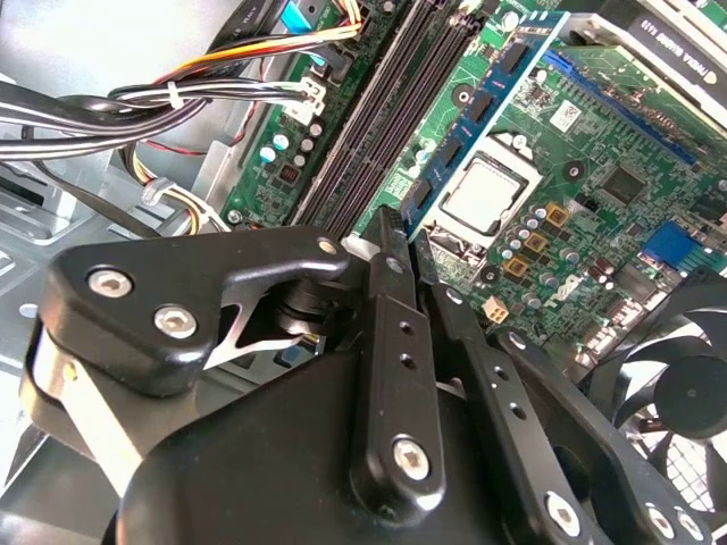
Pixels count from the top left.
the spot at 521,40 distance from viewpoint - 14.7 centimetres
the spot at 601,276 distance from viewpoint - 26.8 centimetres
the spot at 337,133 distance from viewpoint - 22.7 centimetres
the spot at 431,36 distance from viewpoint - 21.1 centimetres
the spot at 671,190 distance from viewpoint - 25.1 centimetres
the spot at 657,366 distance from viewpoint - 21.8 centimetres
